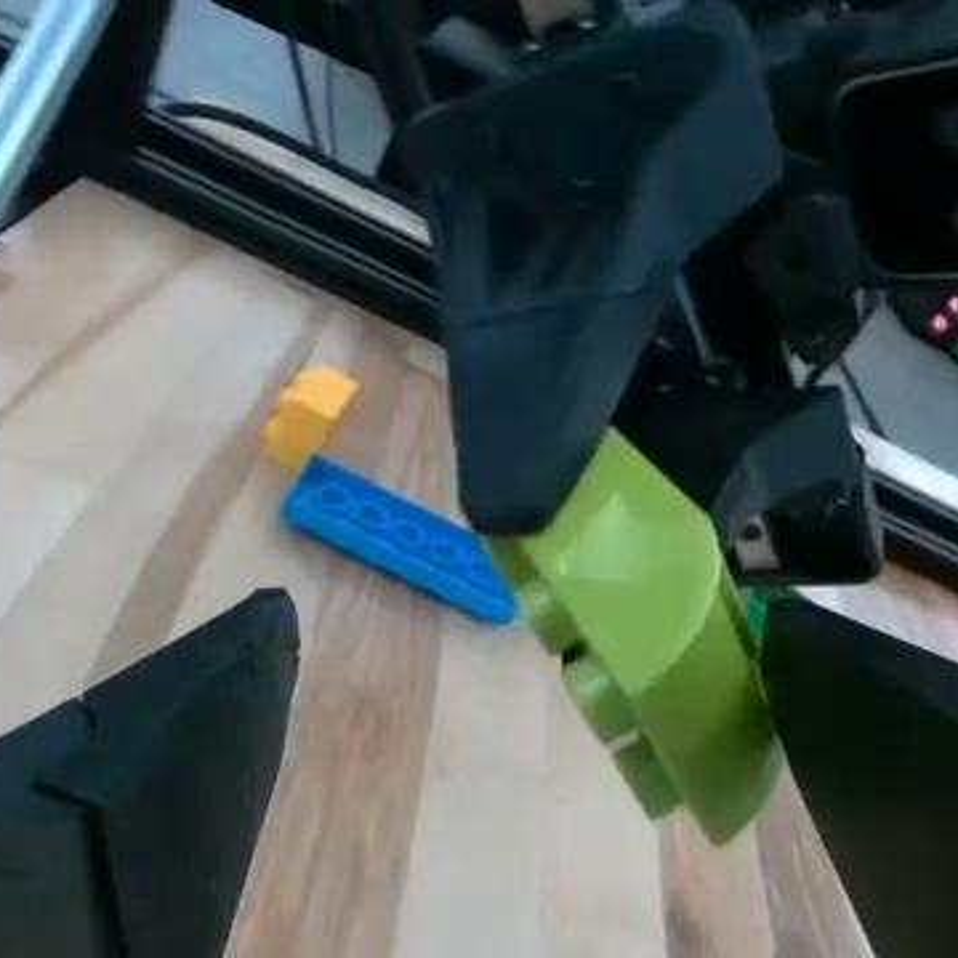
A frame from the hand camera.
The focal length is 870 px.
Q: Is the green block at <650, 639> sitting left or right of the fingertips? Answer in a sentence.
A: The answer is right.
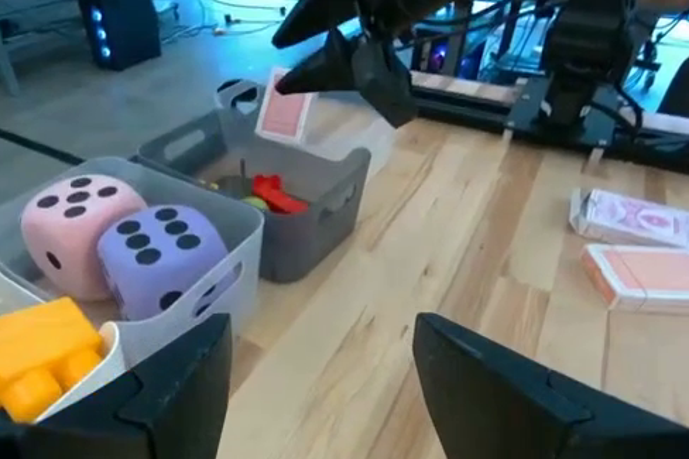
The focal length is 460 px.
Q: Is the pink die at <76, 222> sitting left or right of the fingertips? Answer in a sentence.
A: The answer is left.
